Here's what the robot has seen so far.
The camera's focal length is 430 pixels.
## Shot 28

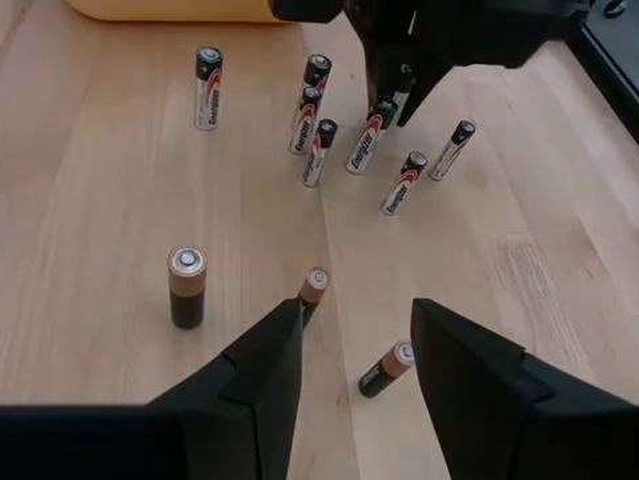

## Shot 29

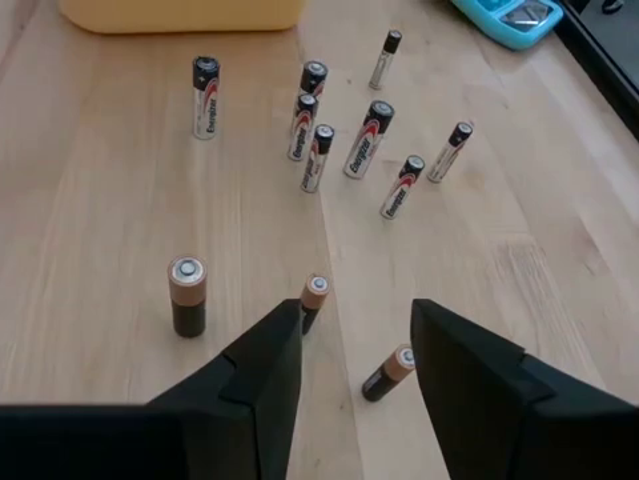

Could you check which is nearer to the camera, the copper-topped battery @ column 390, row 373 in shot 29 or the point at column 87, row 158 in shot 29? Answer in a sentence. Checking the copper-topped battery @ column 390, row 373 in shot 29 against the point at column 87, row 158 in shot 29, the one with less depth is the copper-topped battery @ column 390, row 373 in shot 29.
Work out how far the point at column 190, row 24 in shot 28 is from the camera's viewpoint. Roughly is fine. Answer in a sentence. Measured from the camera, the point at column 190, row 24 in shot 28 is 32 cm away.
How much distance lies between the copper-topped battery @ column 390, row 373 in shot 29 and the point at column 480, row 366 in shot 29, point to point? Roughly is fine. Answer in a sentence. As the crow flies, the copper-topped battery @ column 390, row 373 in shot 29 to the point at column 480, row 366 in shot 29 is 10 cm.
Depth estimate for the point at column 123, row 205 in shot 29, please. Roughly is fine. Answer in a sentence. Looking through the camera, the point at column 123, row 205 in shot 29 is about 22 cm away.
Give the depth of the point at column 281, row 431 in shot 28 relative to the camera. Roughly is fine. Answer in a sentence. The z-distance from the camera to the point at column 281, row 431 in shot 28 is 8 cm.
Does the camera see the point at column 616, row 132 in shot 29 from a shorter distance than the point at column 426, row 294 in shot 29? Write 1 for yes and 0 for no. 0
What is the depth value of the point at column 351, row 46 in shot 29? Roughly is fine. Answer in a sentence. The point at column 351, row 46 in shot 29 is at a depth of 36 cm.
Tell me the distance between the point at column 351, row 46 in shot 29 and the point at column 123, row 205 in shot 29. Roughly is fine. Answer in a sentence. The distance from the point at column 351, row 46 in shot 29 to the point at column 123, row 205 in shot 29 is 24 cm.
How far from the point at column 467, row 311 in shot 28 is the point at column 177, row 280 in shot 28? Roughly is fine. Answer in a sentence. A string stretched from the point at column 177, row 280 in shot 28 to the point at column 467, row 311 in shot 28 would measure 15 cm.
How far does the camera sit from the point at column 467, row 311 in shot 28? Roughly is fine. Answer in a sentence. The estimated depth of the point at column 467, row 311 in shot 28 from the camera is 23 cm.
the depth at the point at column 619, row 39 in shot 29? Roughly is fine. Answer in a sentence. The point at column 619, row 39 in shot 29 has a depth from the camera of 267 cm.
